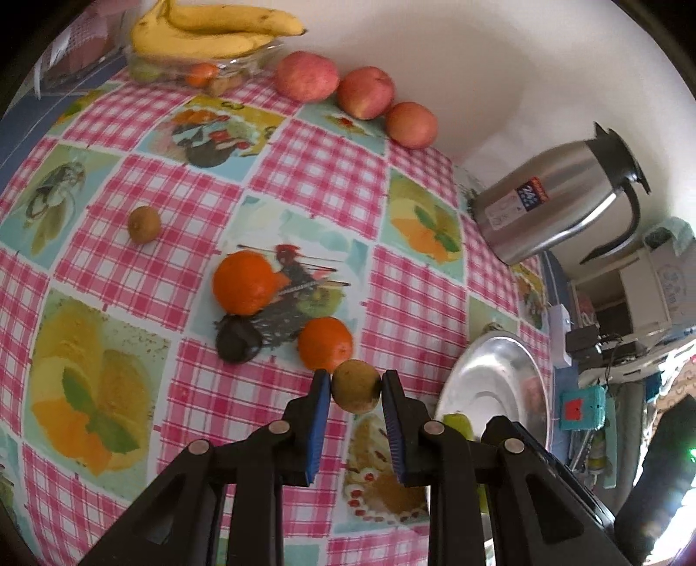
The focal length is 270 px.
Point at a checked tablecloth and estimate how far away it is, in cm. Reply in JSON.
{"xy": [304, 173], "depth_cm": 21.8}
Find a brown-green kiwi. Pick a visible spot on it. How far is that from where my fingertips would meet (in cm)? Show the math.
Where the fingertips would meet: pixel (352, 376), depth: about 13.1 cm
Brown-green kiwi: pixel (357, 394), depth: about 11.2 cm
Ahead = object depth - fingertip depth = 11.2 - 13.1 = -1.9 cm
Right of the fingertips: about 0.2 cm
Down from the fingertips: about 0.3 cm
Total distance = sqrt(ahead^2 + right^2 + down^2) = sqrt((-1.9)^2 + 0.2^2 + 0.3^2) = 1.9 cm
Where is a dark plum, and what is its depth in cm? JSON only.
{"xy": [238, 342], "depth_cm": 14.0}
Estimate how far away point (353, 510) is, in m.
0.155
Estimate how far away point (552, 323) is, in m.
0.393
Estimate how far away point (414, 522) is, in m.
0.172
